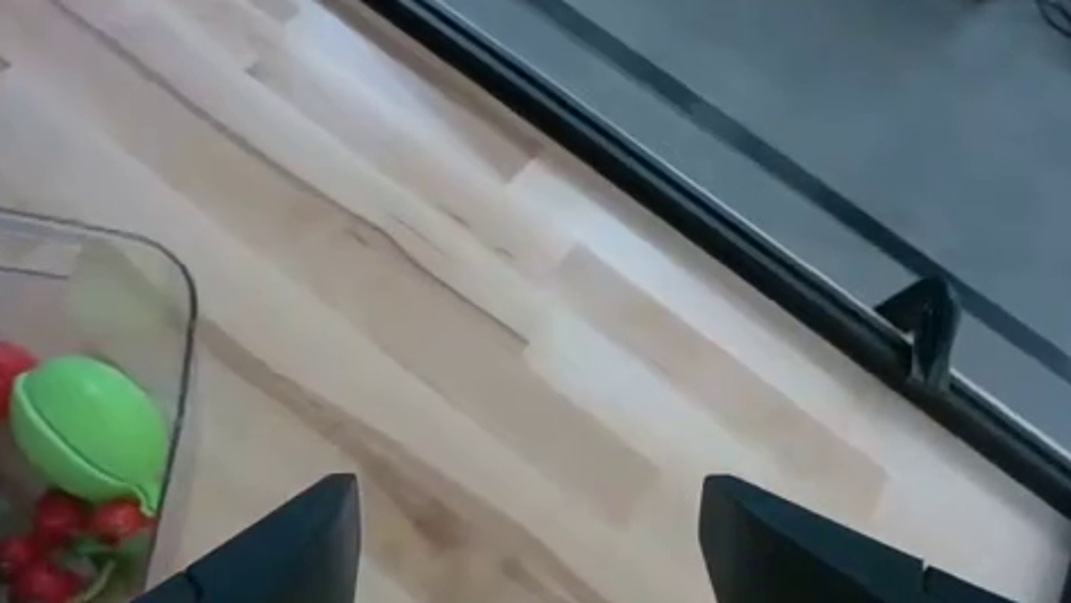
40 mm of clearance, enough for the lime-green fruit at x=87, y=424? no
